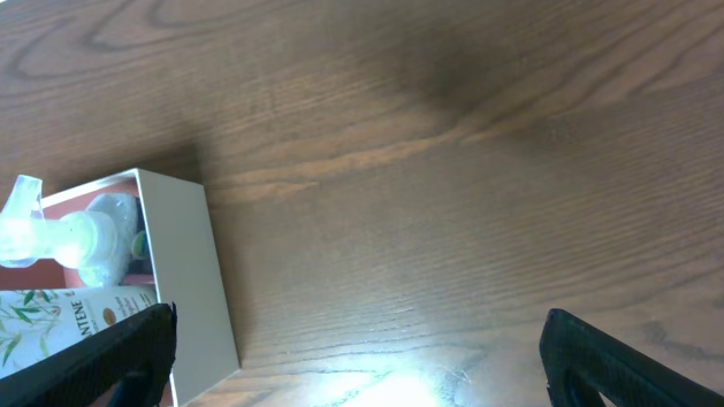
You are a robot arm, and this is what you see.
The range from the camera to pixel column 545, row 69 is 13.0 in.
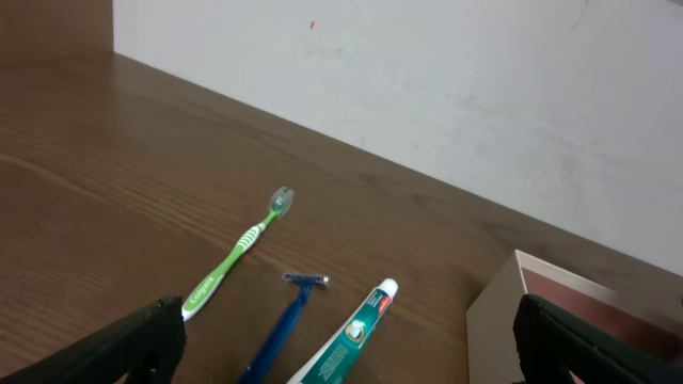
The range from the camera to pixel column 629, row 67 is 18.8 in.
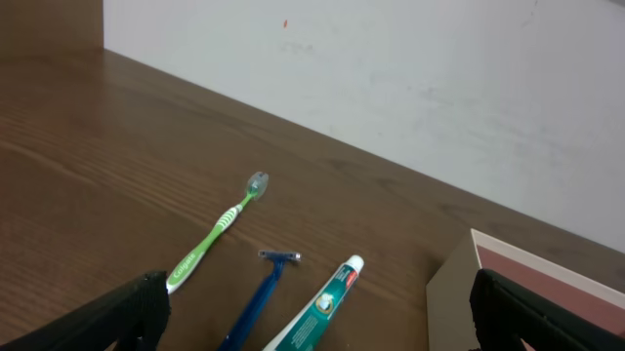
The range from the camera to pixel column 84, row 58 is 22.8 in.
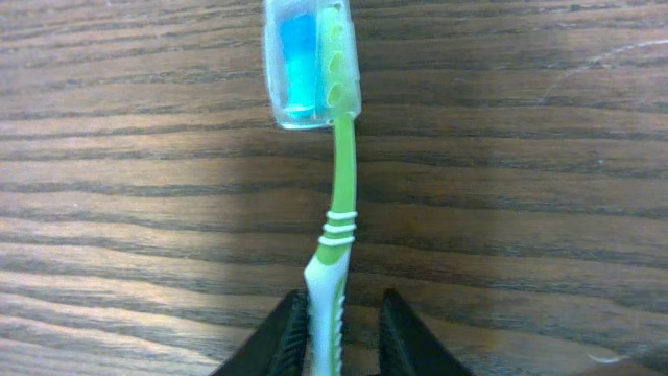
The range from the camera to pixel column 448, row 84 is 3.9 in.
